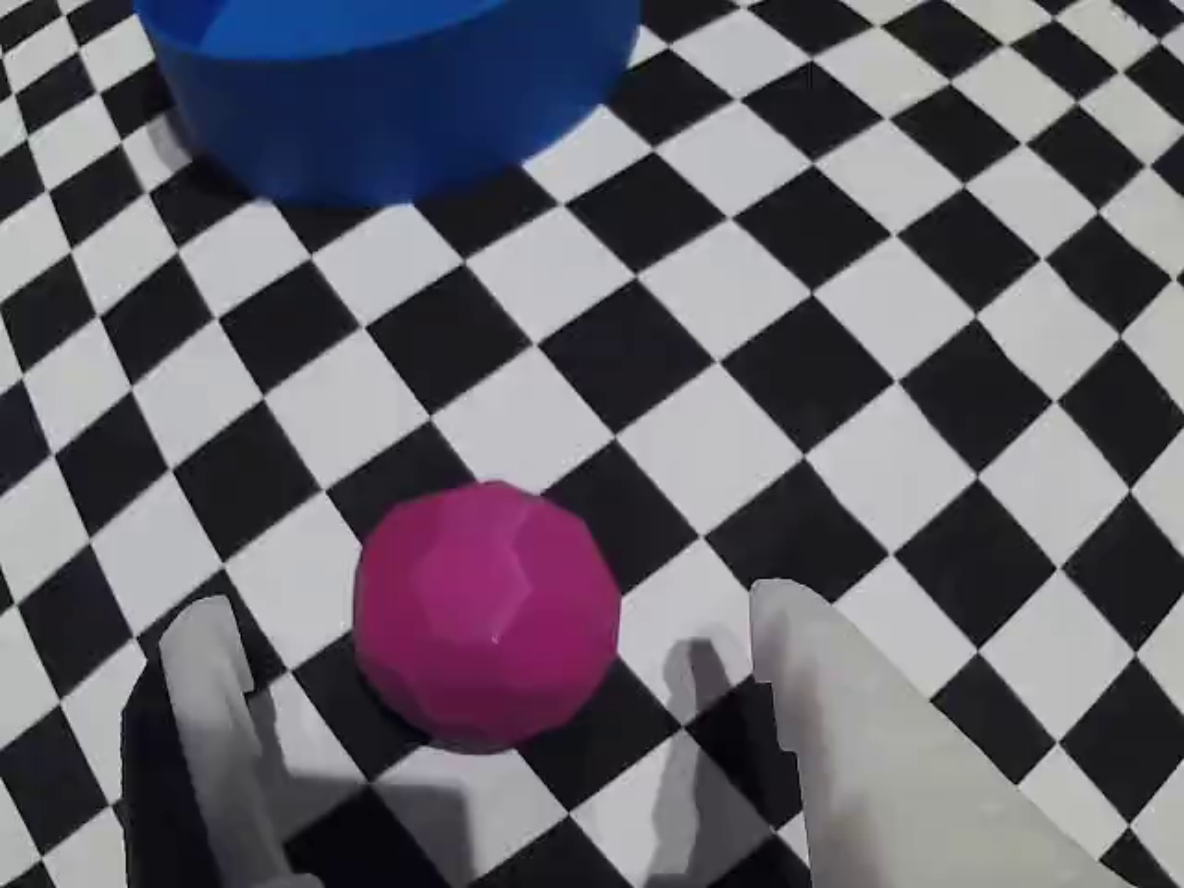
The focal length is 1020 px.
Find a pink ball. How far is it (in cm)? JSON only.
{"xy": [485, 616], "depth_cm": 10.8}
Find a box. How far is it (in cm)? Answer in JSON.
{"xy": [391, 84], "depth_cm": 14.1}
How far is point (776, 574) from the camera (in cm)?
14.4
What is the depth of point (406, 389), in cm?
15.4
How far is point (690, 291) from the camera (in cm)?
16.3
